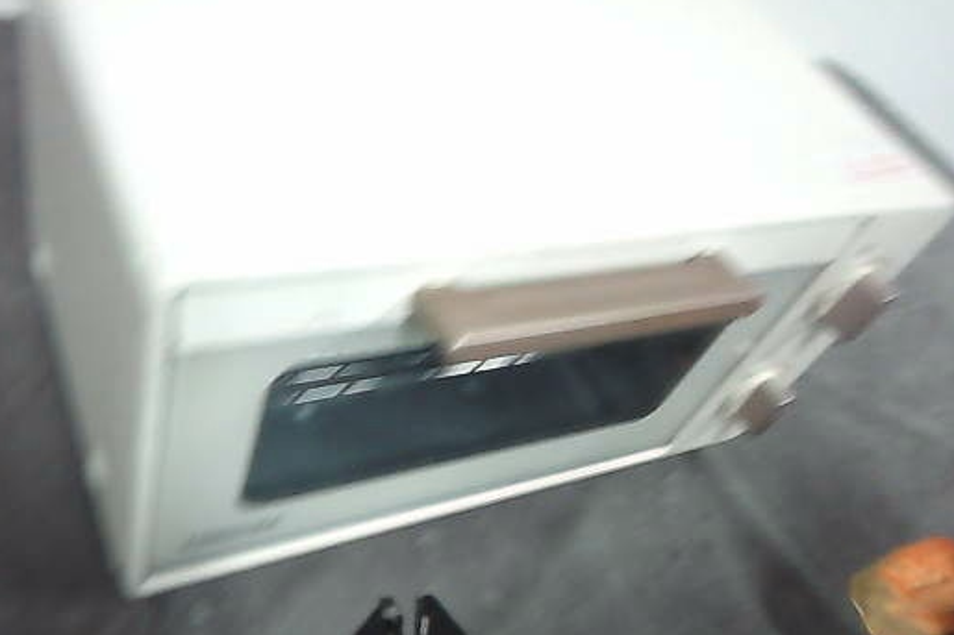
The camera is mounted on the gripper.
What's the left-right, up-down, front-back correction to get the jaws on the bread at (925, 615)? Use a full sentence.

The end effector reaches the bread at (925, 615) with its fingertips after moving 22.5 cm right, 13.8 cm down and 20.2 cm forward.

Estimate the left/right move needed to align the gripper with the handle at (591, 308). Use a full sentence.

Compared with the fingertips, the handle at (591, 308) sits off to the side by 6.0 cm right.

Is the oven at (452, 143) positioned less than 42 cm from the arm's fingertips?

Yes

What's the distance to the handle at (591, 308) from the camera position? Use a full sentence.

Along the camera's viewing axis, the handle at (591, 308) is 27.7 cm out.

Find how much the handle at (591, 308) is above or below the end effector axis, per the wrist camera. Use a full sentence.

In the wrist camera image, the vertical offset of the handle at (591, 308) from the gripper's pointing line is 1.0 cm up.

